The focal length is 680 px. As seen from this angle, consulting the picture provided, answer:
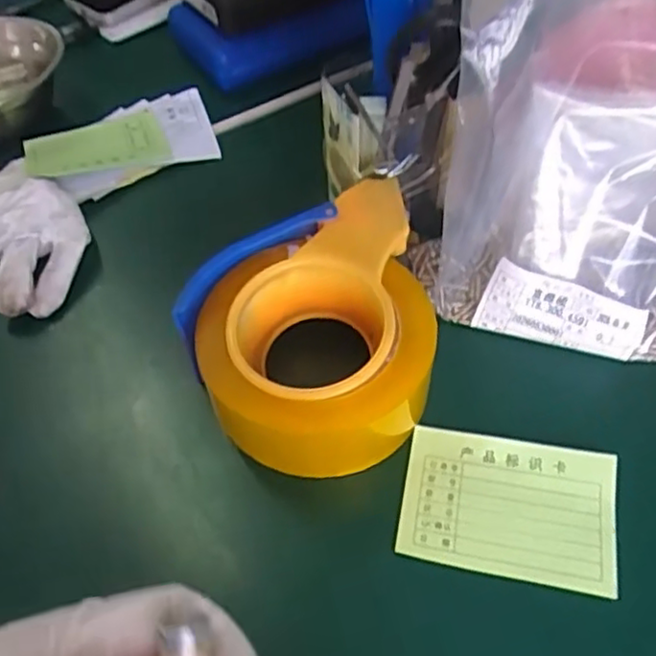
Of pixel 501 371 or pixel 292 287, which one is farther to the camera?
pixel 501 371

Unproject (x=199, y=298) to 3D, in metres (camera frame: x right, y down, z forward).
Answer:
(-0.064, -0.014, 0.337)

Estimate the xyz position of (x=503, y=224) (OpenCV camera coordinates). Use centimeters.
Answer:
(9.4, -5.5, 36.6)

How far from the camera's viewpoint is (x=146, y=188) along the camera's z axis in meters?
0.465

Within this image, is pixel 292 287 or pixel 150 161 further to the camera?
pixel 150 161

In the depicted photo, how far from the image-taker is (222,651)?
0.580ft

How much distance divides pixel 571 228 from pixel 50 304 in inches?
11.46

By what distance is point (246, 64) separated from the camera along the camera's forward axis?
1.622 feet

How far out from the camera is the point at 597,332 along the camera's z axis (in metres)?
0.343

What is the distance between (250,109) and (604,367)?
30.4 cm

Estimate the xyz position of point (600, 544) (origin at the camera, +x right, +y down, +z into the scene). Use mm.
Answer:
(121, 96, 305)

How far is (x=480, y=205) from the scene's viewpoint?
14.04 inches

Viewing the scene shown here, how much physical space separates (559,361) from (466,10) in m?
0.234

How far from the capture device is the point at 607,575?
297 millimetres

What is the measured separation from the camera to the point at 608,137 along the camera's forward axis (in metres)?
0.324

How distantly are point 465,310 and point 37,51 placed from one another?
1.170ft

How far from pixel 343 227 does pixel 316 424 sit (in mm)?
108

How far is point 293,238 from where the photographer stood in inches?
14.08

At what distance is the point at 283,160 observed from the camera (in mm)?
490

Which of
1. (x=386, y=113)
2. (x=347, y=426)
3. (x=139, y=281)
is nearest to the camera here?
(x=347, y=426)

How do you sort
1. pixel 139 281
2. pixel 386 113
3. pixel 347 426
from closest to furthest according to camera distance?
1. pixel 347 426
2. pixel 386 113
3. pixel 139 281

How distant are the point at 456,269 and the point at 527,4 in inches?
5.68
